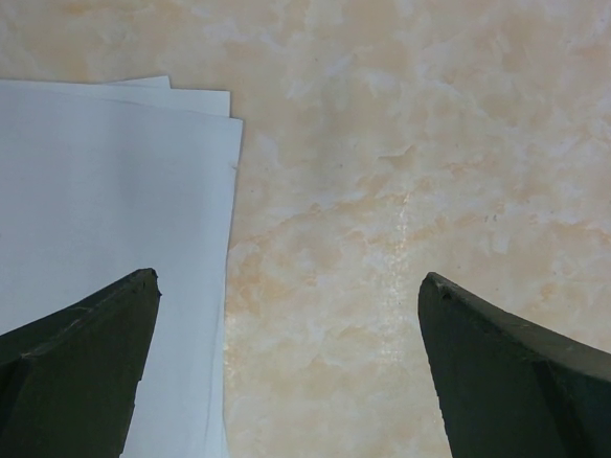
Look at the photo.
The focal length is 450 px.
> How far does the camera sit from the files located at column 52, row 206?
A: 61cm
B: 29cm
B
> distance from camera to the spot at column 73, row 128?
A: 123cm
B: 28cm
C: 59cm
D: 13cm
B
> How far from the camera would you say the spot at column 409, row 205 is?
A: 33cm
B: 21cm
A
